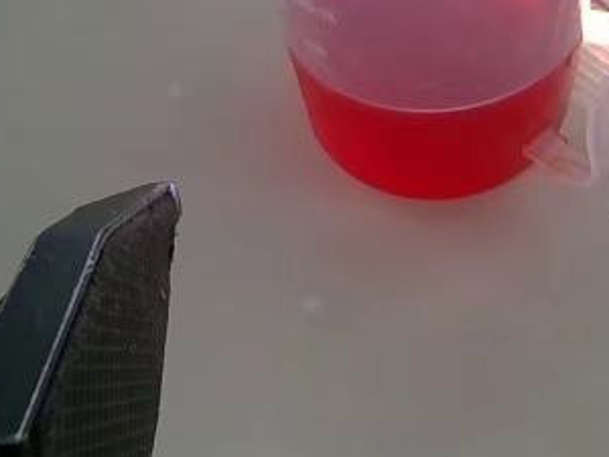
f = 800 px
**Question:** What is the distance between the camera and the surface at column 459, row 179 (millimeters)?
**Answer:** Around 232 millimeters

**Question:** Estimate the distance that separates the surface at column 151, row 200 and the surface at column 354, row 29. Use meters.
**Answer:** Around 0.110 meters

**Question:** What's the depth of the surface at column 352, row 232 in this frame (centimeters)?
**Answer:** Around 24.4 centimeters

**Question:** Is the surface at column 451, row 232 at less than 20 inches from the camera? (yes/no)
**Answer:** Yes

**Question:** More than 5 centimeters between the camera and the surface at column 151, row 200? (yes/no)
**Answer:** Yes

